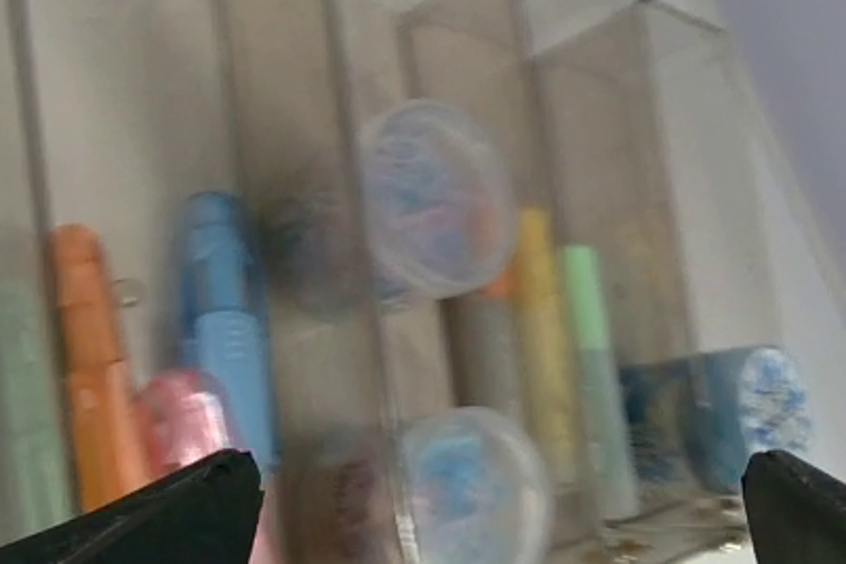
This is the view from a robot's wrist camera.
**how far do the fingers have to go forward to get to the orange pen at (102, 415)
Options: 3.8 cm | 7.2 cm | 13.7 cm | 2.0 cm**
3.8 cm

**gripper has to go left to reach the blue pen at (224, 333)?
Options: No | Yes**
Yes

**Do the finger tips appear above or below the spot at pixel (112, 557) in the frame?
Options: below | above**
above

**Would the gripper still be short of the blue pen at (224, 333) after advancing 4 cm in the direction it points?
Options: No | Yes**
Yes

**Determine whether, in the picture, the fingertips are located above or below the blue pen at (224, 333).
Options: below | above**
below

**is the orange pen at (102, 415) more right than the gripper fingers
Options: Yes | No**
No

